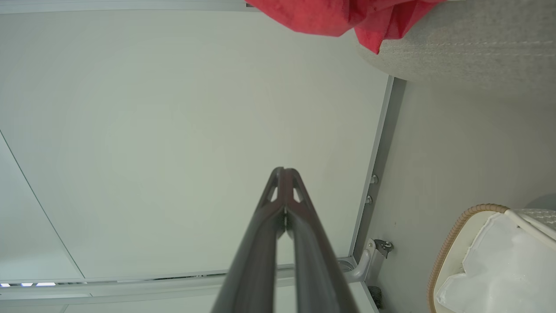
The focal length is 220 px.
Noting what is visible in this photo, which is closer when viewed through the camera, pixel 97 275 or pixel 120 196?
pixel 120 196

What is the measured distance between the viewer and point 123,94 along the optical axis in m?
0.63

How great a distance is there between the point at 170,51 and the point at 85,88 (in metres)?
0.27

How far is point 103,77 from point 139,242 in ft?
2.08

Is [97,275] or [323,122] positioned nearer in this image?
[323,122]

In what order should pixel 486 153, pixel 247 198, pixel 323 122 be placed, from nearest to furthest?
pixel 486 153 < pixel 323 122 < pixel 247 198

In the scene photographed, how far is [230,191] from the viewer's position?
81.1 centimetres

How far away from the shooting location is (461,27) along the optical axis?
0.544ft

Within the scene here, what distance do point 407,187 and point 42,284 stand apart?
1.61 m

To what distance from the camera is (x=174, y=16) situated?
56.7 cm

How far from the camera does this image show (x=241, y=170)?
2.553 feet

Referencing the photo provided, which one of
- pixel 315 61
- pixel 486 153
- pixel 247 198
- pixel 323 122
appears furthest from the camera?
pixel 247 198

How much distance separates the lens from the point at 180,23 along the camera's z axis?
575mm

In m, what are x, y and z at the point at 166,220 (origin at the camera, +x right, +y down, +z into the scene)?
(-0.438, 0.251, 0.833)

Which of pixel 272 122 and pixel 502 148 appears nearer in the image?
pixel 502 148

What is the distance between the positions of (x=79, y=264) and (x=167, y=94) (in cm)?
87.7

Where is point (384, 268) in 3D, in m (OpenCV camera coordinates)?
(0.457, 0.477, 0.888)

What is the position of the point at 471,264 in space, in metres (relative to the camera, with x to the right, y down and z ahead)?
(0.380, 0.211, 0.395)

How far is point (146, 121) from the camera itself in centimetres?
66.6

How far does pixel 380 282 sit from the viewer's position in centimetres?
91.8

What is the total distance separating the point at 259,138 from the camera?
2.414ft

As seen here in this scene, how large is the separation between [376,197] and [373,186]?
0.05 metres

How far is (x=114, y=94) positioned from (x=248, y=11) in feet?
1.44
